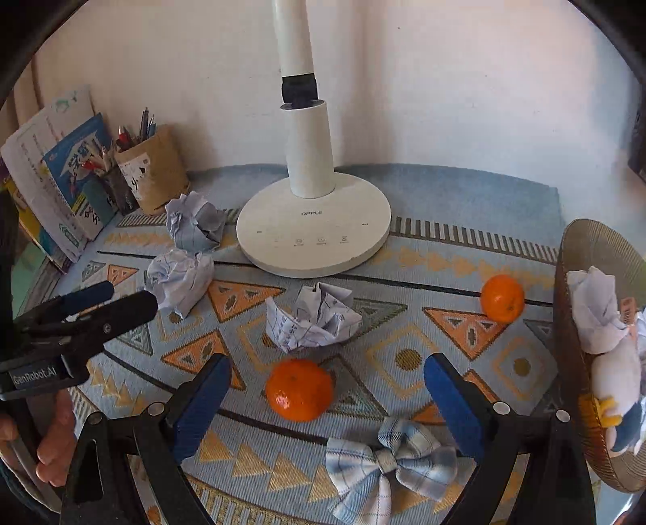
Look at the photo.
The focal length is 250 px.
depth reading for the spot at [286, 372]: 13.7 centimetres
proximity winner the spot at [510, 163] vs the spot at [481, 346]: the spot at [481, 346]
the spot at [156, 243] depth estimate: 26.9 centimetres
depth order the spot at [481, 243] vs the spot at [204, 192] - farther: the spot at [204, 192]
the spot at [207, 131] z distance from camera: 28.1 centimetres
